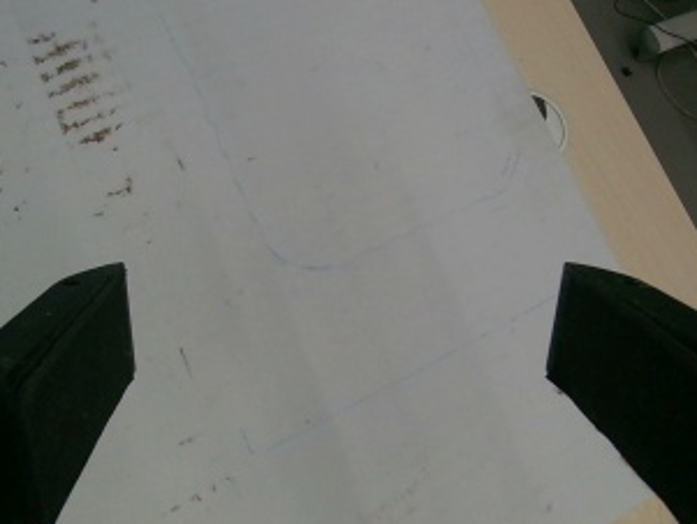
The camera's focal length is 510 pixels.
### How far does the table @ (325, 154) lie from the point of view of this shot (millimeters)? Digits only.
297

